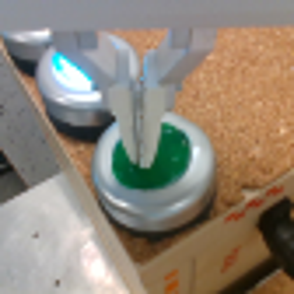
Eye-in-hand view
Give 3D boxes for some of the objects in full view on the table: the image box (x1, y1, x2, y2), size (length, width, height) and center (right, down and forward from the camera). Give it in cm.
1. silver round push light: [91, 112, 217, 234], [6.5, 5.8, 3.8], [0.5, 1.8, 20.5] cm

